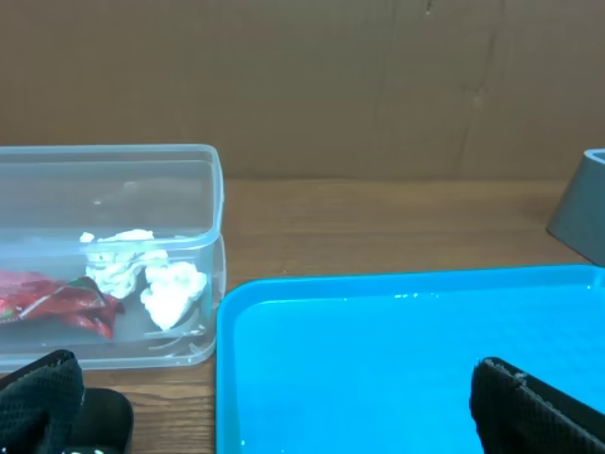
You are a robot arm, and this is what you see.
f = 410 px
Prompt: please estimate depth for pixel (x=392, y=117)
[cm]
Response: About 59.3 cm.

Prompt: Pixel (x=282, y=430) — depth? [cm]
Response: About 25.9 cm.

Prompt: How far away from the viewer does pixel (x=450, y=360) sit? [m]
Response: About 0.324 m.

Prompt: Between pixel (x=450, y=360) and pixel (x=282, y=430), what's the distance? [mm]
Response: About 145 mm.

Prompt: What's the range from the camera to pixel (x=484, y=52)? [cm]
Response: About 56.5 cm.

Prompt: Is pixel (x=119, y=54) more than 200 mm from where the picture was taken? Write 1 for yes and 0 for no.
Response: 1

